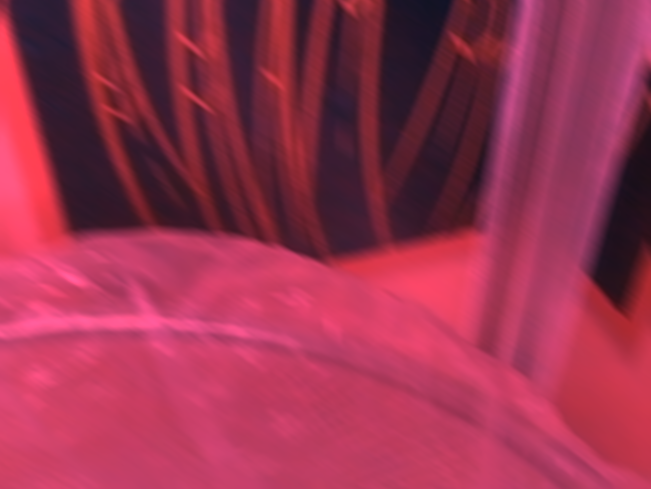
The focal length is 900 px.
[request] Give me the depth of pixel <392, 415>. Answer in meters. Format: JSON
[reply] {"value_m": 0.19}
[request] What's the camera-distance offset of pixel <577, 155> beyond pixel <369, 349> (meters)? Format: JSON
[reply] {"value_m": 0.23}
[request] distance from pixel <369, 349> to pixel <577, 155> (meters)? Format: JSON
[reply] {"value_m": 0.26}
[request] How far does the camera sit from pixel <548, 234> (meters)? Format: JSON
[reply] {"value_m": 0.46}
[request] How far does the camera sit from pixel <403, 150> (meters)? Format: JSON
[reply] {"value_m": 0.44}
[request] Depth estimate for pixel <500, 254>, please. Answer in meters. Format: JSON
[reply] {"value_m": 0.48}
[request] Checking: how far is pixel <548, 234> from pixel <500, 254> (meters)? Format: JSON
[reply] {"value_m": 0.03}
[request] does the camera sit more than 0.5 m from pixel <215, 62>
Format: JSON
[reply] {"value": false}
